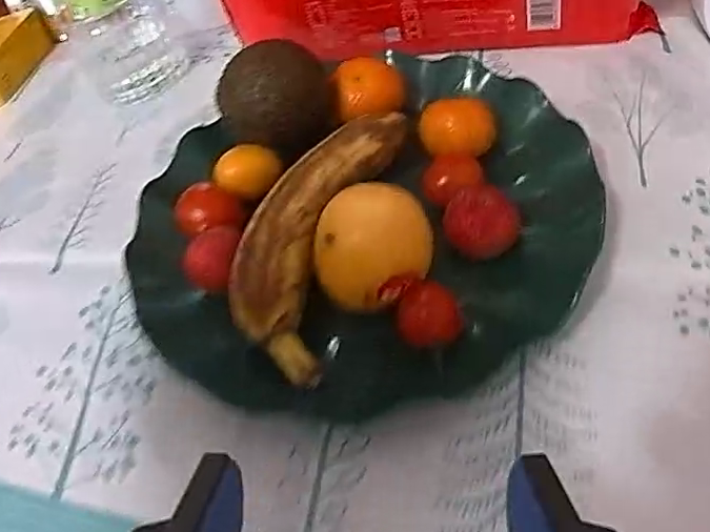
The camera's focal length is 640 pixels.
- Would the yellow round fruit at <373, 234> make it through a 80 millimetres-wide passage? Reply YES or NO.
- YES.
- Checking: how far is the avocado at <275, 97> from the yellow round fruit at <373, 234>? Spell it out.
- One hundred sixteen millimetres.
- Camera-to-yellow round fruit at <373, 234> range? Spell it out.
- Two hundred sixty-one millimetres.
